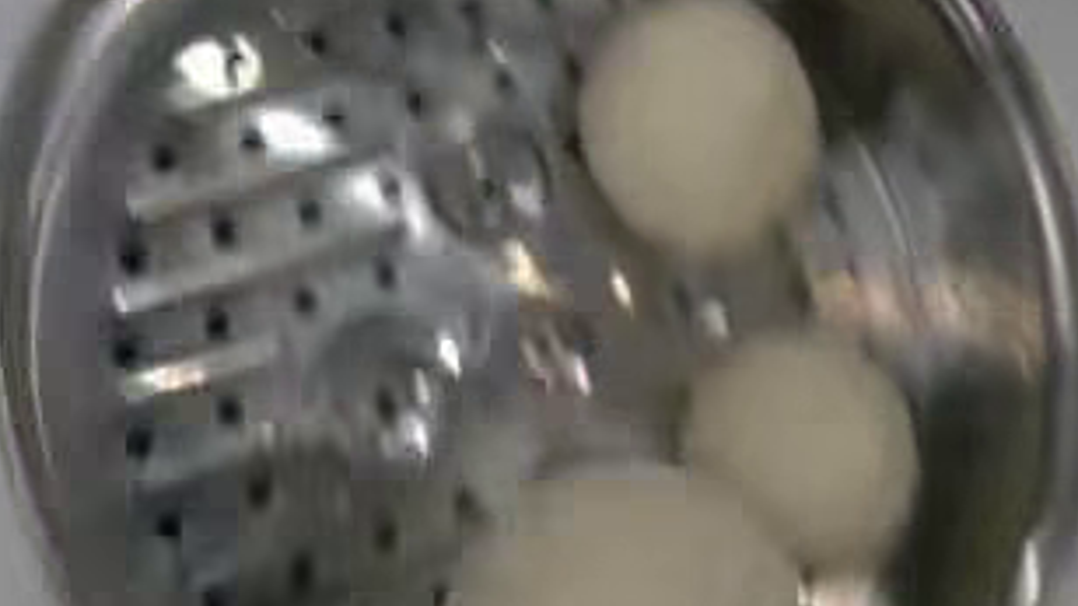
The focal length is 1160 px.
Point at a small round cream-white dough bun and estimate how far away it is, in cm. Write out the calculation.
Pixel: (701, 134)
Edges: (629, 16), (771, 229)
Size in pixels = √((771 − 629)² + (229 − 16)²) = 256 px
Physical size ≈ 7.6 cm
Depth = focal length × physical size ÷ size in pixels = 1160 × 7.6 ÷ 256 = 34.4 cm
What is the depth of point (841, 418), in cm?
33.0
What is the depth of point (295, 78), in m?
0.32
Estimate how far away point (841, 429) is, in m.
0.33
